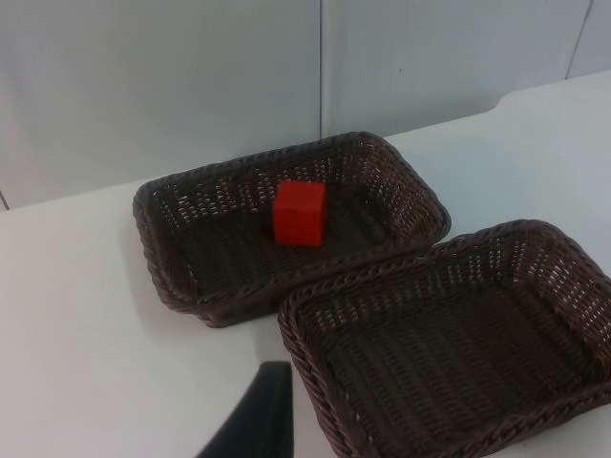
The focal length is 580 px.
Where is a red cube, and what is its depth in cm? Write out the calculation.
Position in the image: (300, 214)
Opposite edges: (295, 246), (301, 181)
Apparent size = sqrt((301 - 295)^2 + (246 - 181)^2) = 65 px
Real size ≈ 6.7 cm
Distance = focal length * real size / apparent size = 580 * 6.7 / 65 = 59.8 cm
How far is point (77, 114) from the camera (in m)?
0.628
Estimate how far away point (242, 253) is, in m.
0.611
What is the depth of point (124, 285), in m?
0.601
